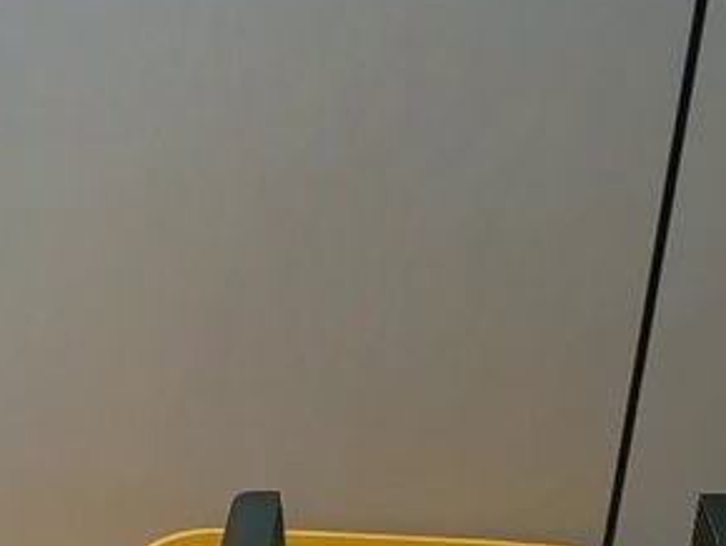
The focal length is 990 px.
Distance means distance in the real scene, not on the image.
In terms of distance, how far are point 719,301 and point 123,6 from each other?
23.5cm

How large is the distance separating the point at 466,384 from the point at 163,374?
0.380 feet

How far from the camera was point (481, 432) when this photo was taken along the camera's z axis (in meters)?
0.383

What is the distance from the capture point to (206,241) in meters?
0.362

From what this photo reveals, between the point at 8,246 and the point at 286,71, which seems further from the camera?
the point at 8,246

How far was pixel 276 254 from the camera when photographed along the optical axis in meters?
0.362

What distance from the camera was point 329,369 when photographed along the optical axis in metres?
0.377

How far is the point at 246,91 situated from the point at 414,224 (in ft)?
0.243

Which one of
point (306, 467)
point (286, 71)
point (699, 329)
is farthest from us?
point (306, 467)

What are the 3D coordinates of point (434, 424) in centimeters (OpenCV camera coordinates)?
(2.8, 6.0, 38.3)

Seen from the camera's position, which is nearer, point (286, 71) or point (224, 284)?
point (286, 71)

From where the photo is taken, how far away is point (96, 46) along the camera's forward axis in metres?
0.341

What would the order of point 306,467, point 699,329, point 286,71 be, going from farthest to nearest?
point 306,467
point 699,329
point 286,71

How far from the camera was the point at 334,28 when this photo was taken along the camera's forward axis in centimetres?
33.5

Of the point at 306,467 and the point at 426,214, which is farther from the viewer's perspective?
the point at 306,467

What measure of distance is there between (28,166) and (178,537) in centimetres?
15.3

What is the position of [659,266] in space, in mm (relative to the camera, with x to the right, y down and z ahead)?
(110, -2, 358)

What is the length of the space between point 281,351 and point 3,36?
14.5 cm

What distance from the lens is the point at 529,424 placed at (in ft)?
1.252

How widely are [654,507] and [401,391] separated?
116 millimetres

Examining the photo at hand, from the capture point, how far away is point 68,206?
14.17 inches

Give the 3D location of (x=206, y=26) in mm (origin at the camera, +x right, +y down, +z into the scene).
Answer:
(-52, -82, 337)

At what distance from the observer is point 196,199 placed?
357mm
